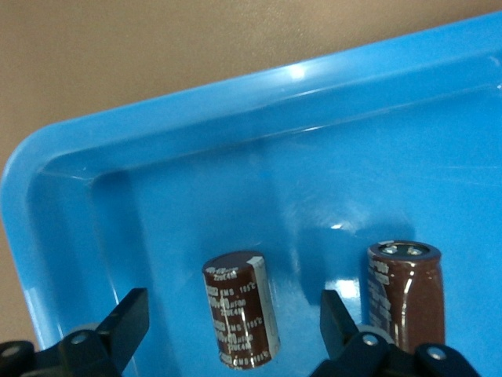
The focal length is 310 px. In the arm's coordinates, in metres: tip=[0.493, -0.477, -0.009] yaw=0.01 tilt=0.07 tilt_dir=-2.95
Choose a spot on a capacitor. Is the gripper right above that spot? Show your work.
Capacitor: pixel (239, 310)
Spot straight below the gripper: (234, 306)
Gap right in the picture ≈ 0.006 m
Gap up in the picture ≈ 0.015 m
Picture right, in the arm's axes = (cos(yaw), sin(yaw)) = (cos(0.01), sin(0.01)) = (1.000, 0.010)
Picture up, in the arm's axes = (-sin(yaw), cos(yaw)) = (-0.010, 1.000)
Move = gap right * picture right + gap up * picture up = 0.006 * (1.000, 0.010) + 0.015 * (-0.010, 1.000) = (0.006, 0.015) m
Goal = tip + move = (0.493, -0.477) + (0.006, 0.015) = (0.499, -0.462) m
Length of the move = sqrt(0.006^2 + 0.015^2) = 0.016 m
Lined up (within 0.02 m)? 0.016 < 0.02, so yes
